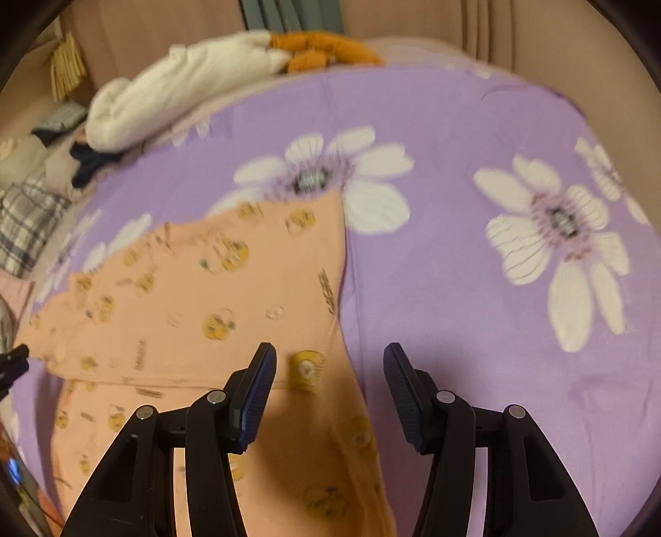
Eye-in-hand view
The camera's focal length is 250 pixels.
**How far back from the lens is the point at <348, 373>? I need it in centimeters. Tell me briefly.**
Close to 14cm.

**does the point at <166, 261> exceed 40cm in distance from the camera**
No

**How far apart are the point at <341, 362> and the point at <166, 261> in real space, point to point? I need it in centimeters. Tell me briefly.**
Best guess: 21cm.

**How far from the point at <348, 373> is the point at <516, 313>? I need it in centimeters. Tell me briefly.**
Estimated: 13cm.

**I'm trying to tell which is farther from the camera, the point at <521, 408> or the point at <516, 313>. Answer in a sentence.**
It's the point at <516, 313>.

